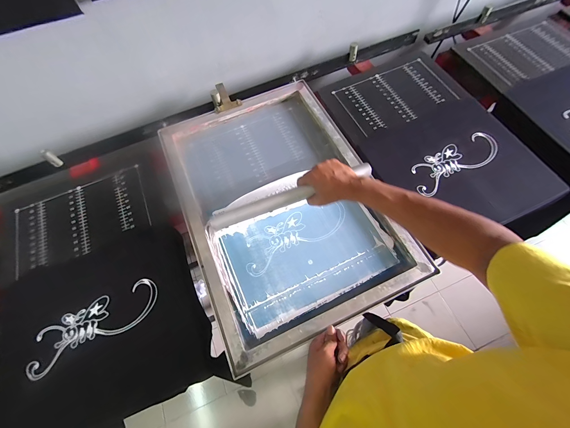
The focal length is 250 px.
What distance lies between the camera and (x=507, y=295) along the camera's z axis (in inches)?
11.55

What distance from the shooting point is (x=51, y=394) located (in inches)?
19.27

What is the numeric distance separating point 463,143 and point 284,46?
602 mm

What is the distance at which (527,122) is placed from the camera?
0.69 m

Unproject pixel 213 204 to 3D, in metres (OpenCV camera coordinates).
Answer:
(-0.178, -0.024, 0.614)

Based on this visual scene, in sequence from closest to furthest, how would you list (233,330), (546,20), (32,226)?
(233,330)
(32,226)
(546,20)

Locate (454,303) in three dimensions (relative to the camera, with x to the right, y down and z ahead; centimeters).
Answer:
(84.1, 44.7, 121.9)

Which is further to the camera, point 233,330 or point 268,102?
point 268,102

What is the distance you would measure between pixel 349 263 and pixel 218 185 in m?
0.38

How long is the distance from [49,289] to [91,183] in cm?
27.8

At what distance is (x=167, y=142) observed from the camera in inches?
26.38

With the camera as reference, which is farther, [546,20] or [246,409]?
[246,409]

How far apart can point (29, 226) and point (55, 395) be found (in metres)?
0.40

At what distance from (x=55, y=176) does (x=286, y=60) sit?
0.78 m

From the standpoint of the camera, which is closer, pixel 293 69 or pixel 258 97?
pixel 258 97

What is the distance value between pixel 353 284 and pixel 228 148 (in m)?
0.48

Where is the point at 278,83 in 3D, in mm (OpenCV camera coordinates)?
(-22, -434, 813)

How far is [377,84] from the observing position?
2.518 feet

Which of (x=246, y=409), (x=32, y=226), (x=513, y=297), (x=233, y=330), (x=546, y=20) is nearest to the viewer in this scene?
(x=513, y=297)

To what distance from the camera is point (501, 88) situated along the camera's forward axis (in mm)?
726

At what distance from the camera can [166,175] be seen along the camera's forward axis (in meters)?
0.66

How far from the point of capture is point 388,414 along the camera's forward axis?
0.893 feet

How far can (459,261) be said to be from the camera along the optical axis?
1.249 feet
